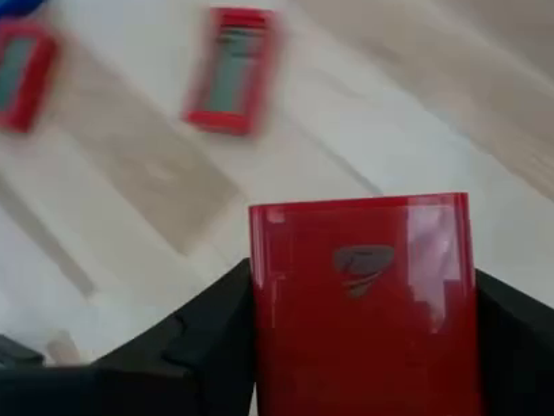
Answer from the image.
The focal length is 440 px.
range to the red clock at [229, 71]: 227 mm
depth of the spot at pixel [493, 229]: 187 mm
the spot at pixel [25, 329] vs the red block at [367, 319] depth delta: 172 mm
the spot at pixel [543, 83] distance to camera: 190 mm
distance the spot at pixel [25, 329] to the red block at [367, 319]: 236 mm
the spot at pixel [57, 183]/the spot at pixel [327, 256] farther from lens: the spot at pixel [57, 183]
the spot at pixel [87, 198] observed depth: 256 mm
